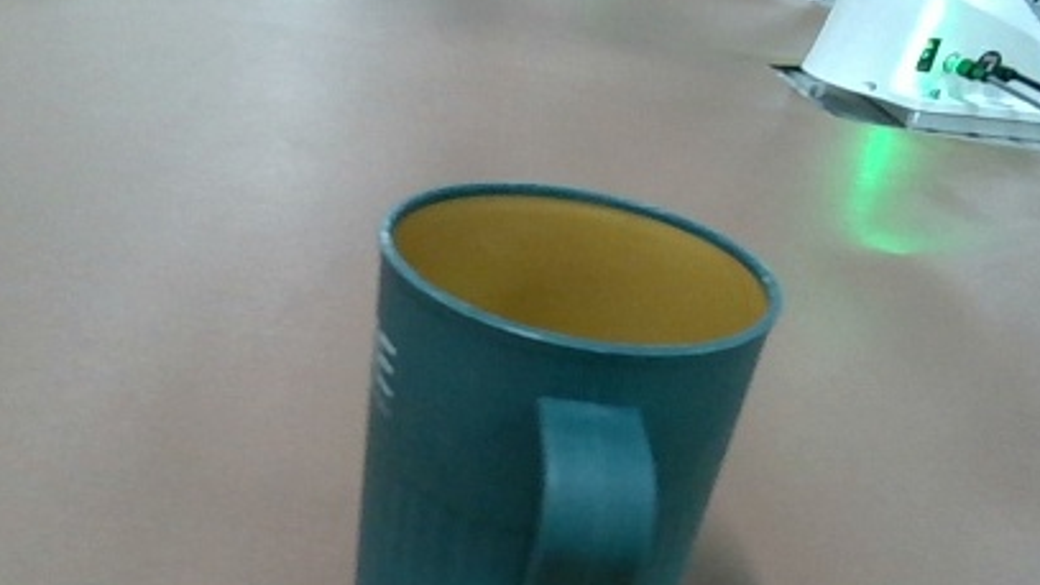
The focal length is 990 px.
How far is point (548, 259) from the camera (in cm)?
23.0
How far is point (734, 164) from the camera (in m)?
0.612
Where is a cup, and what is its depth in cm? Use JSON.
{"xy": [545, 499], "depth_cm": 15.3}
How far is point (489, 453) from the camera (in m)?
0.177
